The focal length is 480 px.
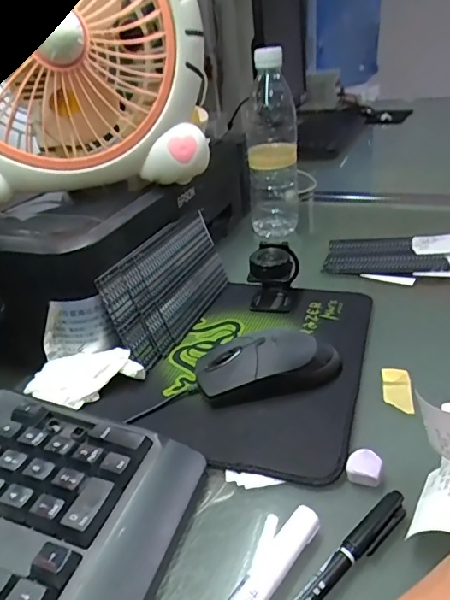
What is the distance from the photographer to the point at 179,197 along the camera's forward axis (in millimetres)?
488

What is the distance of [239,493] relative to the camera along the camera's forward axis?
0.293 m

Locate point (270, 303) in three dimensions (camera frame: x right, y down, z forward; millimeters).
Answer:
(48, 4, 500)

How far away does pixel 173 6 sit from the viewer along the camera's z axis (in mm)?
393

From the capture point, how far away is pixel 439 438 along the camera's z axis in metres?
0.276

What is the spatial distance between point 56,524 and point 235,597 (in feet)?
0.322

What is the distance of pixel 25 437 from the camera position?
295 mm

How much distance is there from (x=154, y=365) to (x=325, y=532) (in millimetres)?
199

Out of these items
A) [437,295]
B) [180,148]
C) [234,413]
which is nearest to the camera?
[234,413]

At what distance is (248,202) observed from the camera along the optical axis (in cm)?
66.7

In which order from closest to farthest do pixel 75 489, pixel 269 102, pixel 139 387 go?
pixel 75 489, pixel 139 387, pixel 269 102

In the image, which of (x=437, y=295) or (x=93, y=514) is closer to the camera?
(x=93, y=514)

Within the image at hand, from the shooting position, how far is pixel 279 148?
0.595 meters

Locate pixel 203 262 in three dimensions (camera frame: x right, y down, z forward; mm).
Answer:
(-23, -39, 503)

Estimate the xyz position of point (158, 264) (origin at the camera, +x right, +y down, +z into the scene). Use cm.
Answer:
(-6.0, -3.2, 43.4)

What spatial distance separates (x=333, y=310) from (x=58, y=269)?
0.259m

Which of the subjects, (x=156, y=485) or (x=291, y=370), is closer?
(x=156, y=485)

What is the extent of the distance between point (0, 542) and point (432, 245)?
518mm

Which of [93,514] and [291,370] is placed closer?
[93,514]

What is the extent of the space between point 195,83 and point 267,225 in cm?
26.6

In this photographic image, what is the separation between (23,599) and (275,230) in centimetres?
52.5

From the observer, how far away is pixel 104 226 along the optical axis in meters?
0.381

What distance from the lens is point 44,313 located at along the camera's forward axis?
14.68 inches
